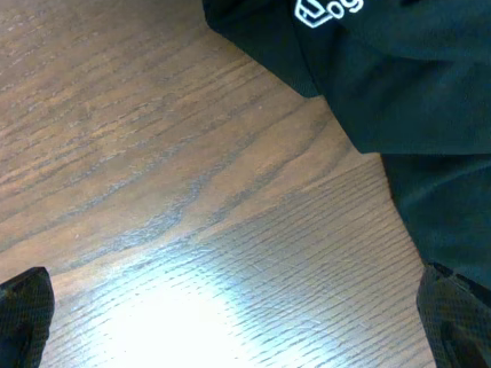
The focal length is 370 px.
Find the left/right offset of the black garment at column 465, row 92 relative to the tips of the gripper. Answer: right 0.130 meters
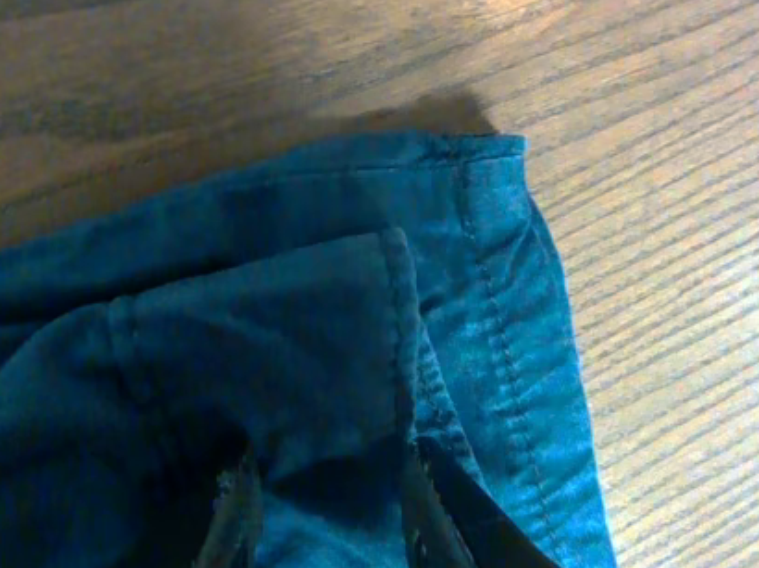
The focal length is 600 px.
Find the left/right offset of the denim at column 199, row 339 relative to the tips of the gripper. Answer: left 0.020 meters
